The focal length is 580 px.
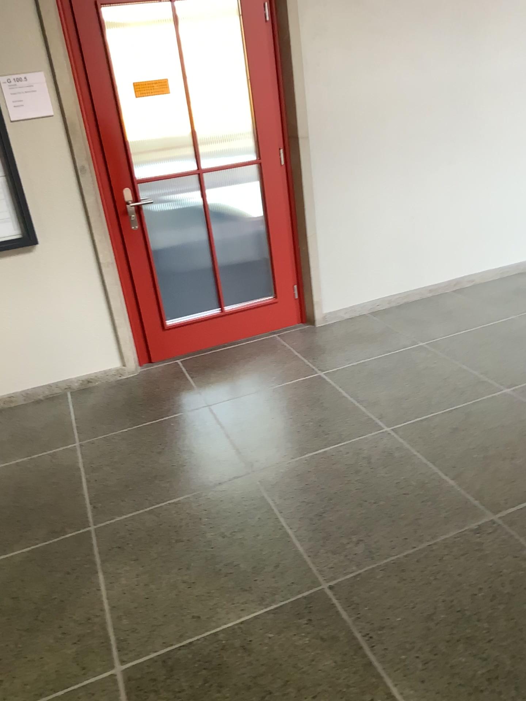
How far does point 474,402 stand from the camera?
9.26 ft

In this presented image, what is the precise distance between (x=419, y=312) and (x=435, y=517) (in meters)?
2.07

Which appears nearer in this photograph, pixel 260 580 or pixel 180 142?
pixel 260 580

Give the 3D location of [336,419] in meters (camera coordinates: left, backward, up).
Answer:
(-0.36, -2.85, -0.35)

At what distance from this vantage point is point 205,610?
6.11 feet

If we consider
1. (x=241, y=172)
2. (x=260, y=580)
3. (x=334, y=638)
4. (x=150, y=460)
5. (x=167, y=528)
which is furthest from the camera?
(x=241, y=172)

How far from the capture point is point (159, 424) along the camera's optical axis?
298 cm

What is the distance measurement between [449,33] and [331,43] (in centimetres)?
84

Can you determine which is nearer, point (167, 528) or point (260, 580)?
point (260, 580)

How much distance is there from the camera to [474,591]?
1812 millimetres

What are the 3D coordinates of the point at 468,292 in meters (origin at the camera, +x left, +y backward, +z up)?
(-1.47, -4.16, 0.40)

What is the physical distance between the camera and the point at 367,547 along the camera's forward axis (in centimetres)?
203

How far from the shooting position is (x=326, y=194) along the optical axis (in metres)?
3.68

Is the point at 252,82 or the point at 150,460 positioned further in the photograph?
the point at 252,82

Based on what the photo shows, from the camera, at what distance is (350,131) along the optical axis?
3.61m

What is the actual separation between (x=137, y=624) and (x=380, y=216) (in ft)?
9.72

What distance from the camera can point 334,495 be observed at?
7.60 ft

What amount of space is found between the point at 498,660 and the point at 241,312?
8.55 feet

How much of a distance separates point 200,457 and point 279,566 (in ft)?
2.61

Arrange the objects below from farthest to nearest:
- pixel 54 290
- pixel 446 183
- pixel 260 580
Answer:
pixel 446 183, pixel 54 290, pixel 260 580

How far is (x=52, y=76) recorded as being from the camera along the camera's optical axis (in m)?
2.93

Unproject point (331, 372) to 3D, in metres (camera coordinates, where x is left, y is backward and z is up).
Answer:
(-0.38, -3.30, -0.14)

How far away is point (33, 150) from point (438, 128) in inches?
99.5
